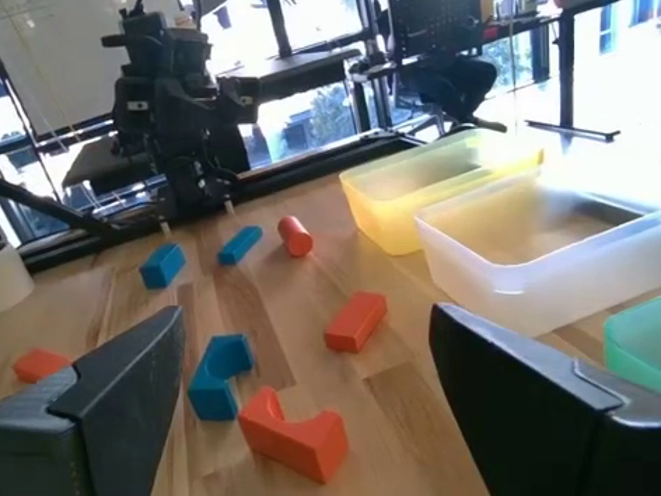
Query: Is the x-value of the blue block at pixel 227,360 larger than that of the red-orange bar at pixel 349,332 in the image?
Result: no
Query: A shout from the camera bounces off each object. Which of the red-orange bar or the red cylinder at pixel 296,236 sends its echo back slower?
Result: the red cylinder
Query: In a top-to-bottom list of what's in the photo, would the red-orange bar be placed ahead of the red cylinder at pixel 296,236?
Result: no
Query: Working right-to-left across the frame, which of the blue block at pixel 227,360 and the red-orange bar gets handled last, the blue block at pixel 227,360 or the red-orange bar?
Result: the blue block
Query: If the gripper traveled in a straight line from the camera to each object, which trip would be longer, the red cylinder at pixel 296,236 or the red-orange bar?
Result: the red cylinder
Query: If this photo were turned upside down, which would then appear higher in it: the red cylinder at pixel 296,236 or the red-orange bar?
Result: the red-orange bar
